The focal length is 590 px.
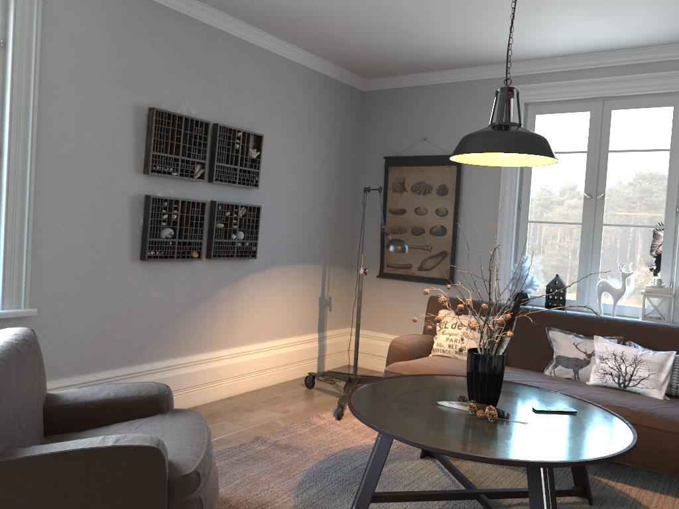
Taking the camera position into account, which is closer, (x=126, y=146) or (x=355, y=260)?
(x=126, y=146)

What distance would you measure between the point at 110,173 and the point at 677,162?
12.6ft

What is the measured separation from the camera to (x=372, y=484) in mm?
2625

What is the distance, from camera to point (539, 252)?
4759mm

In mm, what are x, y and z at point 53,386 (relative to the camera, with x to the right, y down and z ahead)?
(-1596, 759, 3281)

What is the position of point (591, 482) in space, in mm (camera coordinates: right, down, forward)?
(1361, 1256, 3180)

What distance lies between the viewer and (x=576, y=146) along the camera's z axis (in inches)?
181

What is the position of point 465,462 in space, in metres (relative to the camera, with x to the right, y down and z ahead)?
(0.72, 1.21, 3.37)

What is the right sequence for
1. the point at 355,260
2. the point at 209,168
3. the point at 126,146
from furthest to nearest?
1. the point at 355,260
2. the point at 209,168
3. the point at 126,146

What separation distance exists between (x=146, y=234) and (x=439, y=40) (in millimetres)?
2522

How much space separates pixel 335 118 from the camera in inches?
210

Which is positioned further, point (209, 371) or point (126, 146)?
point (209, 371)

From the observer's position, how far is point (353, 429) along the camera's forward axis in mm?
3767

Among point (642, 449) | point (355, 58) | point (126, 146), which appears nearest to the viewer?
point (642, 449)

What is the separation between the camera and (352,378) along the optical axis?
4.40m

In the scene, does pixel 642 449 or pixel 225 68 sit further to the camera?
pixel 225 68

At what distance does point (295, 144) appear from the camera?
4.89m

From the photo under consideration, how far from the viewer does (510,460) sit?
214 centimetres

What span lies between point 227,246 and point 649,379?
286 cm

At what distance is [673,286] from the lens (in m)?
4.23

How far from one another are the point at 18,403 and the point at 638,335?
3.47m

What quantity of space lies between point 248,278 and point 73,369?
58.9 inches

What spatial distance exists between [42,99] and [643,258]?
410cm
